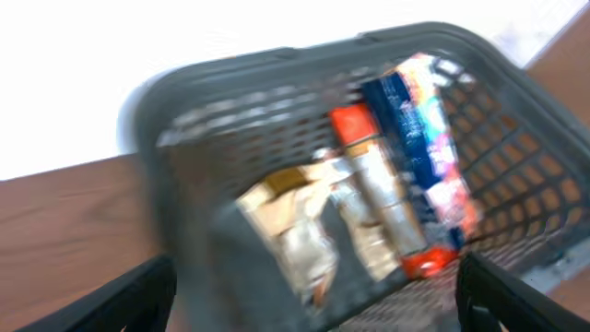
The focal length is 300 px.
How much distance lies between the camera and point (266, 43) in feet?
1.468

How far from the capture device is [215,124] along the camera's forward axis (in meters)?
0.326

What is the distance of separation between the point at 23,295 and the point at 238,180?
32.3cm

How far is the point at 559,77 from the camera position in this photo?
767mm

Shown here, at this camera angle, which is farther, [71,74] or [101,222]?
[101,222]

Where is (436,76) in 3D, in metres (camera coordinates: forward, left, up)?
(0.427, -0.199, 0.130)

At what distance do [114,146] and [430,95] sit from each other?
492 mm

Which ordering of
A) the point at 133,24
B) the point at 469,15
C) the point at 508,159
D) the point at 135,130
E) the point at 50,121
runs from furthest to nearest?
the point at 469,15 > the point at 50,121 > the point at 508,159 > the point at 133,24 > the point at 135,130

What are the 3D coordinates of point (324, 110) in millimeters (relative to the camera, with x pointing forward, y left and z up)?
(405, -36, 76)

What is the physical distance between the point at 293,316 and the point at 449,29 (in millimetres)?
436

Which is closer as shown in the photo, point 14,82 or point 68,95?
point 14,82

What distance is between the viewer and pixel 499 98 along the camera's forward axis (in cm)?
36.9

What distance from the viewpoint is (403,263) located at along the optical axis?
0.447 meters

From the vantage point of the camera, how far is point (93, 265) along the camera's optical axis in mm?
429

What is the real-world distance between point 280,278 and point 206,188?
165mm

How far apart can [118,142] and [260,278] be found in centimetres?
32.5

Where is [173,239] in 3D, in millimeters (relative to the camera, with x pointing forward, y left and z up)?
(215, 89, -52)

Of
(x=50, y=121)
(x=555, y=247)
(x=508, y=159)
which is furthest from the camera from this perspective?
(x=50, y=121)

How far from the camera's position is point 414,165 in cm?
37.5

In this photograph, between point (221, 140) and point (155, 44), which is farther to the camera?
point (155, 44)

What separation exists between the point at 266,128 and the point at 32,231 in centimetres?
38.8

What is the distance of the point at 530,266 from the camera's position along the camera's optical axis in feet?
0.789

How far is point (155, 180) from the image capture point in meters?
0.224
